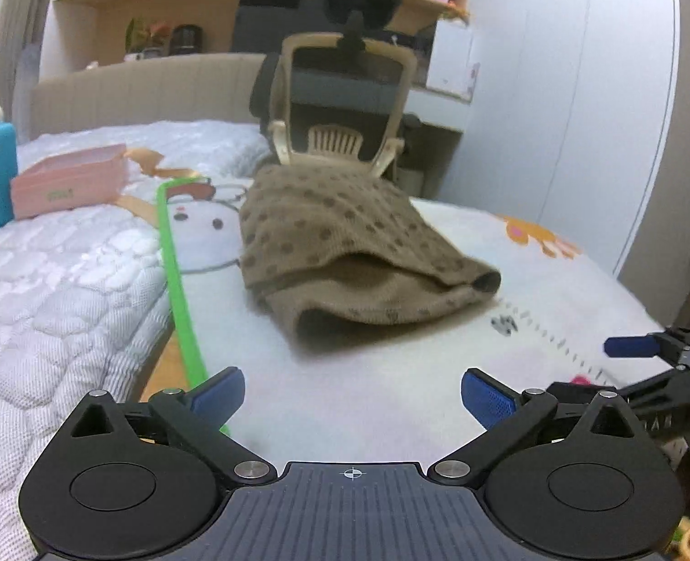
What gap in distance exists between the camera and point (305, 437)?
169mm

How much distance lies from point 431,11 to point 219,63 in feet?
4.195

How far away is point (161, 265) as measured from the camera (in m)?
0.316

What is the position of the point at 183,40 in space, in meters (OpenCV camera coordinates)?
(-0.920, -1.366, 1.420)

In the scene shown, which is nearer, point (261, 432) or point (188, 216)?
point (261, 432)

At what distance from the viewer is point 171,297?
9.85 inches

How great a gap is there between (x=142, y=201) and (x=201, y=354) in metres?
0.343

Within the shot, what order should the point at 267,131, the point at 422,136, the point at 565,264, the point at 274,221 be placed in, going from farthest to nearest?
the point at 422,136
the point at 267,131
the point at 565,264
the point at 274,221

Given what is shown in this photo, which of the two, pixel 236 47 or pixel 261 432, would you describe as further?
pixel 236 47

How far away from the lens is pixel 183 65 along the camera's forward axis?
1176 mm

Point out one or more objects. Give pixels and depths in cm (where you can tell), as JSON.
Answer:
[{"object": "green strip", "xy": [178, 297], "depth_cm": 25.3}, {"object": "white play mat", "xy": [350, 397], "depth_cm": 19.9}, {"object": "beige office chair", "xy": [341, 101], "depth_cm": 111.2}, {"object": "pink box", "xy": [68, 183], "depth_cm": 38.1}, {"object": "quilted white bed", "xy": [55, 279]}, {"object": "white wall", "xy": [578, 124], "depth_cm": 77.7}]

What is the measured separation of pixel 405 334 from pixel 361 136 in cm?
107.3

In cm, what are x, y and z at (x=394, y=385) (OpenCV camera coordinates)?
(3.2, 6.8, 21.2)

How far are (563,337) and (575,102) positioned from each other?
0.928 metres

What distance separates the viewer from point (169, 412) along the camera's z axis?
7.8 cm

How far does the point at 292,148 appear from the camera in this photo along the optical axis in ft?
3.864

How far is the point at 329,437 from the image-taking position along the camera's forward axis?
17.2 centimetres

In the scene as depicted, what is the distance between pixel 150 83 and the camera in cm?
118.2
